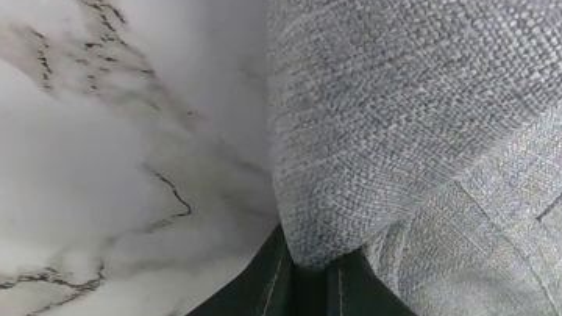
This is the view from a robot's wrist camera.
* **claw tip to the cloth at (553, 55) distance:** 0.075 metres.
